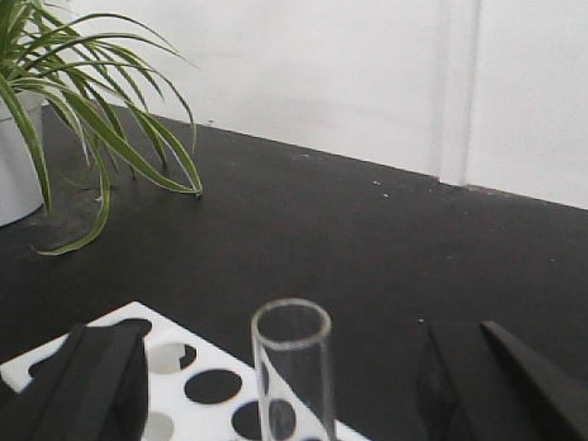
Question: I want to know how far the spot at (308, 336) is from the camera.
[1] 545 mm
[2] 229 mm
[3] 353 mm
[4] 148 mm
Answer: 4

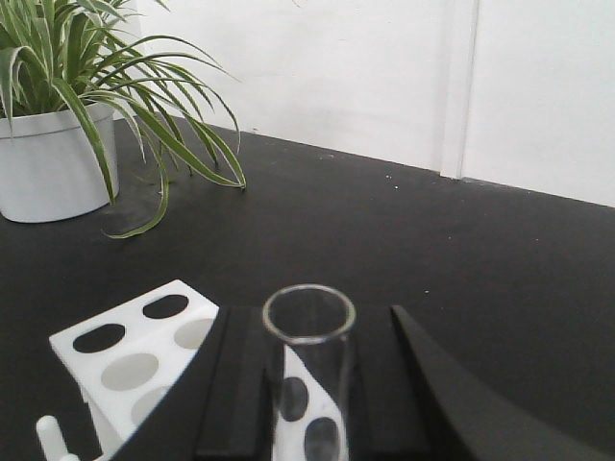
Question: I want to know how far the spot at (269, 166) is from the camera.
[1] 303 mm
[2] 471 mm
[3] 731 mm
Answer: 3

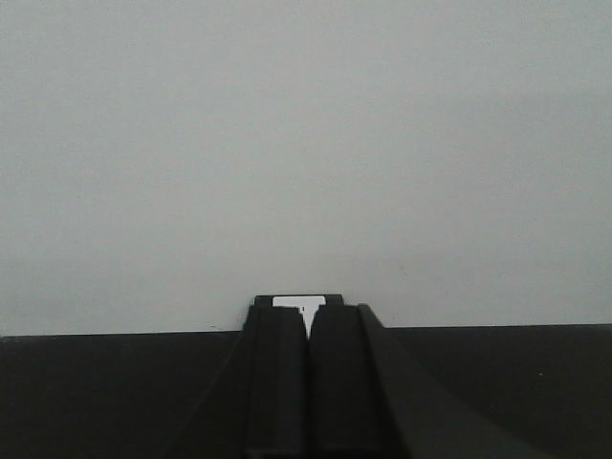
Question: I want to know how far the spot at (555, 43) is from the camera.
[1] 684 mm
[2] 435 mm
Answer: 1

